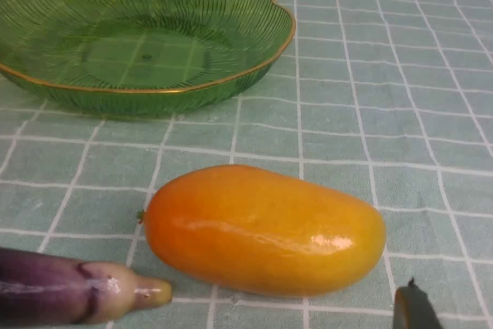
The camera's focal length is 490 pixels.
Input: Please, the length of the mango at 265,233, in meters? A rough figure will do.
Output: approx. 0.11 meters
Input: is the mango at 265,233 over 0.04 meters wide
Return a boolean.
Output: true
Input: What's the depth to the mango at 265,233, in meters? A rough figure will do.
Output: approx. 0.21 meters
